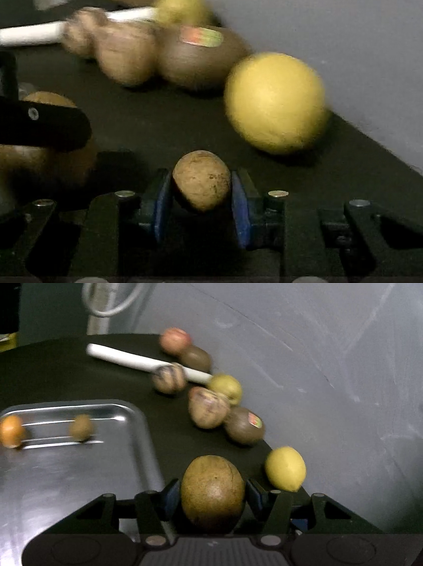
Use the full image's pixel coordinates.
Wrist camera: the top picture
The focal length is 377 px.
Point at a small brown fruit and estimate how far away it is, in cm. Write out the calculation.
Pixel: (201, 180)
Edges: (188, 153), (217, 206)
Size in the image = √((217 − 188)² + (206 − 153)²) = 60 px
Actual size ≈ 2.4 cm
Depth = focal length × actual size / size in the image = 377 × 2.4 / 60 = 15.1 cm
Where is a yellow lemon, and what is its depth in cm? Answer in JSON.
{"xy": [275, 102], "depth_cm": 19.1}
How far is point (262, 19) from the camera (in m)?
0.29
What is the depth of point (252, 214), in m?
0.10
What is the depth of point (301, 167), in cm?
20.7
